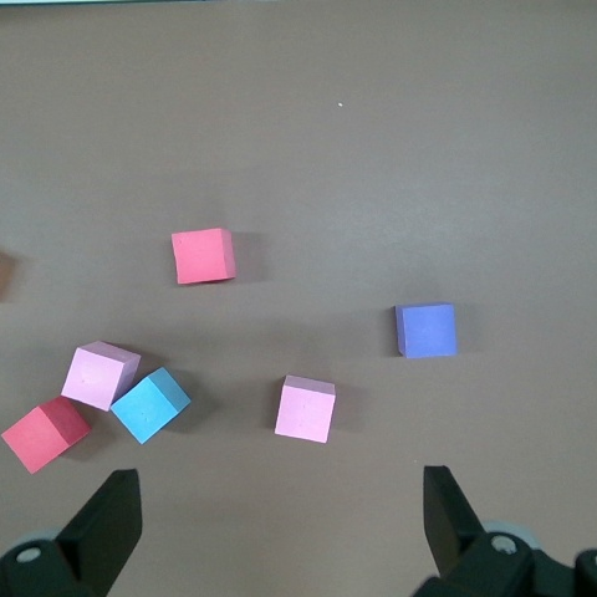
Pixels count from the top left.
**Question:** Please report the left/right offset of the light blue block at (157, 398) from the gripper. I need it in centimetres. No need to be exact. Just the number. Positive means right.
**Answer:** -17

**Question:** Does the hand's line of travel pass the pink cube at (306, 398) at a distance of 5 centimeters or less? Answer yes or no.
**Answer:** No

